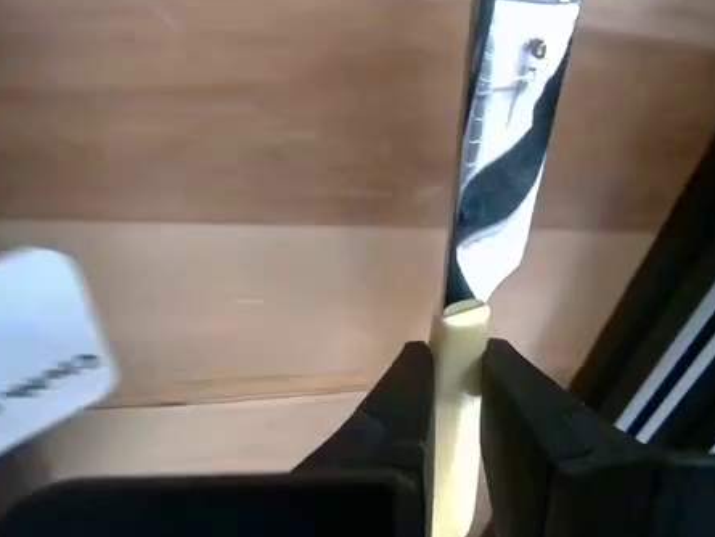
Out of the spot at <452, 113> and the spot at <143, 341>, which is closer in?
spot at <452, 113>

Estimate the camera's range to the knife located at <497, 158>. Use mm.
80

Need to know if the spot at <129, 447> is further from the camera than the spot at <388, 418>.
yes

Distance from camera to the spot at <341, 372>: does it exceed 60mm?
yes

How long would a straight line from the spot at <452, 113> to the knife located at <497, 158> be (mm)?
15

